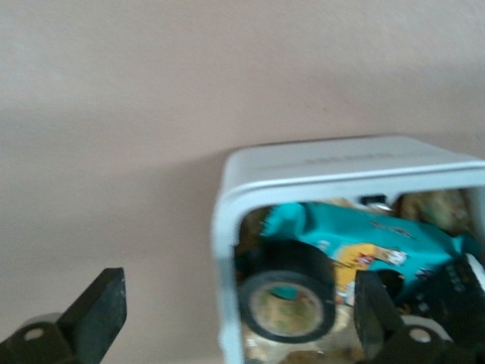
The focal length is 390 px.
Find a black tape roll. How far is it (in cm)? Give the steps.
Pixel: (286, 291)
Edge pixels: (287, 240), (287, 342)
Size in the image = 342 - 240 = 102 px
Physical size ≈ 4.9 cm
Depth = focal length · physical size / size in the image = 390 · 4.9 / 102 = 18.7 cm
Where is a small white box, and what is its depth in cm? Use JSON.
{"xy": [392, 167], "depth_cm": 18.0}
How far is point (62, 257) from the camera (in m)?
0.295
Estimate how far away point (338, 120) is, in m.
0.287
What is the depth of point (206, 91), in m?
0.277
